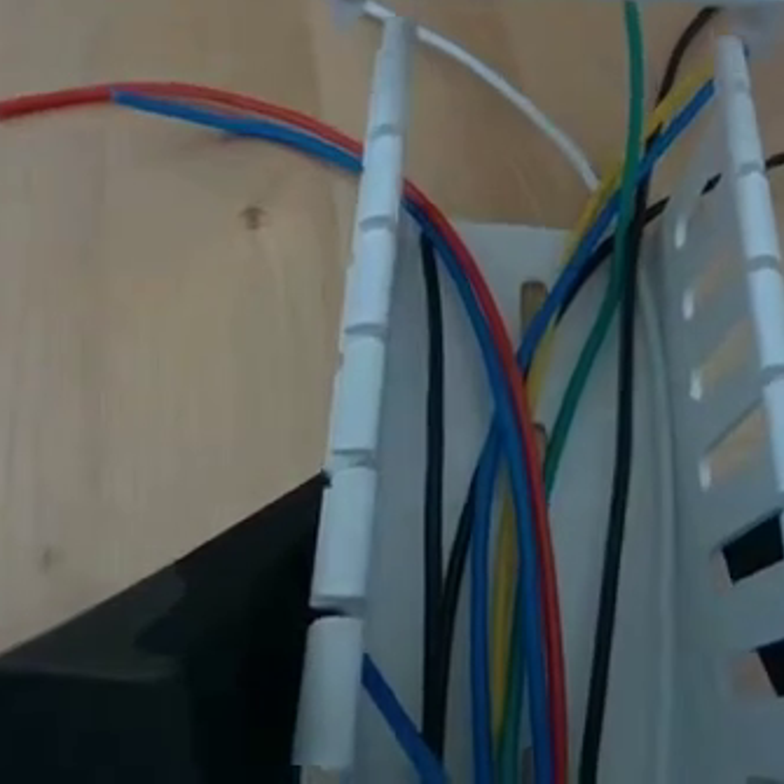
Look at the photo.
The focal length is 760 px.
Where do I need to move, side to side and up and down, to be pointing at the long white slotted plastic channel near 675,630? In millimeters, please. No need to be exact. 19 right / 19 down
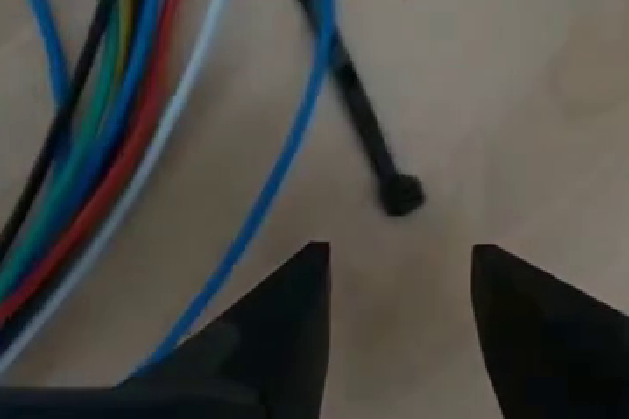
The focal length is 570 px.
Where do I need to move, side to side and up and down, to be pointing at the thin black plastic ziptie near 402,188? In millimeters, please. No need to be exact. 1 right / 10 up
